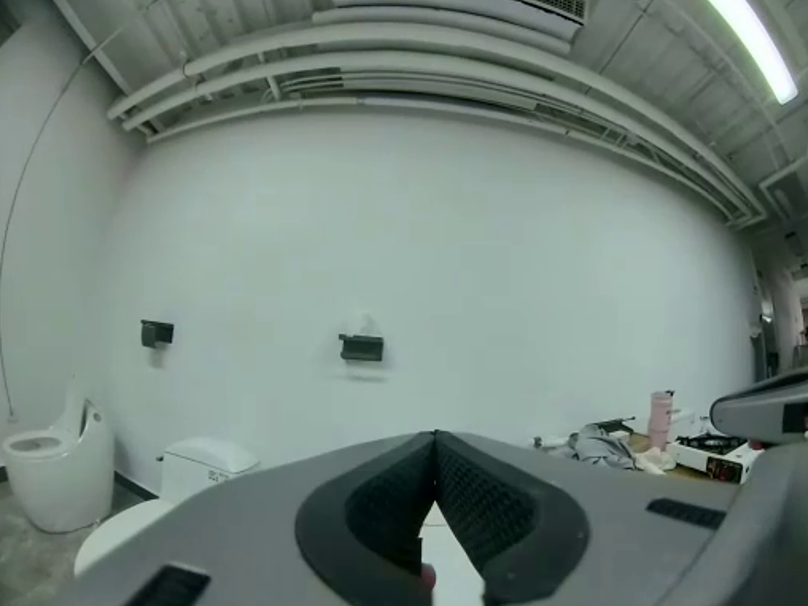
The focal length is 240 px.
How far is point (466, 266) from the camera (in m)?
1.101
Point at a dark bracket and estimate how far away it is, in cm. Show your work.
Position in the image: (358, 347)
Endpoints: (342, 347), (382, 347)
Apparent size = 382 − 342 = 40 px
Real size ≈ 17.1 cm
Depth = focal length × real size / apparent size = 240 × 17.1 / 40 = 102.6 cm
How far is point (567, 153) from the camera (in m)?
1.319
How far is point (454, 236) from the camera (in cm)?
112.1
